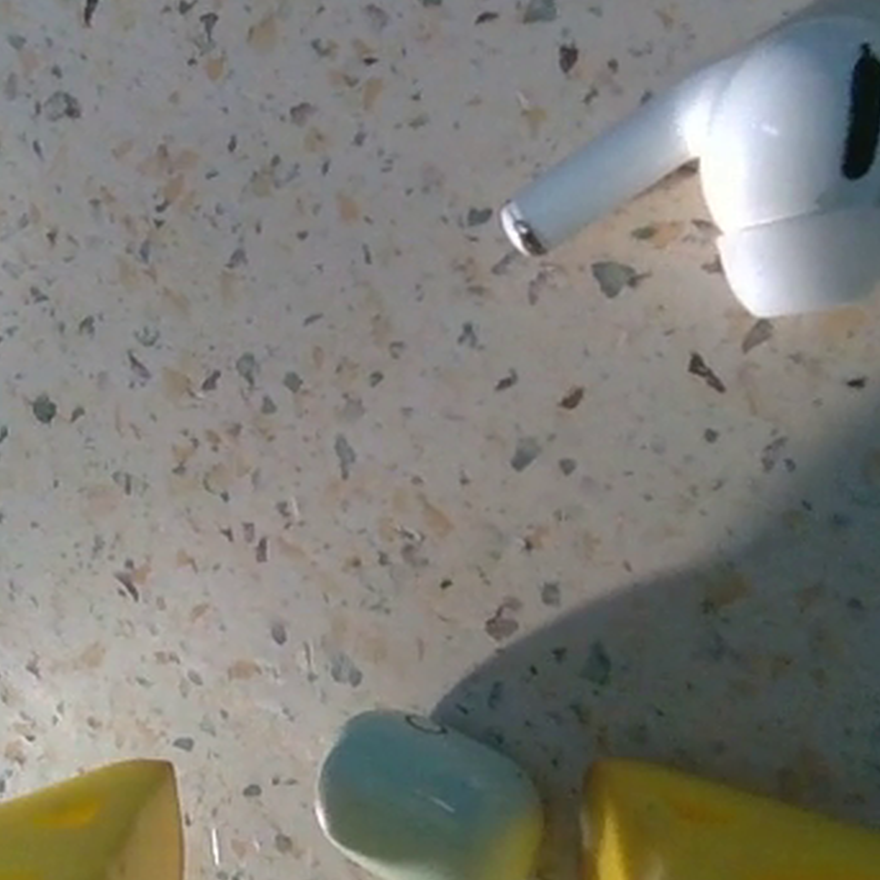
(1) Consider two statements: the mint earbud near (434, 827) is to the right of the white earbud near (747, 160), and the mint earbud near (434, 827) is to the left of the white earbud near (747, 160). Which statement holds, the first claim or the second claim?
Solution: the second claim
(2) Would a line sliding down from the top of the photo reach the white earbud near (747, 160) before the mint earbud near (434, 827)?
Solution: yes
(3) Seen from the camera, does reaching the white earbud near (747, 160) from its left put the hand between the mint earbud near (434, 827) and the white earbud near (747, 160)?
Solution: yes
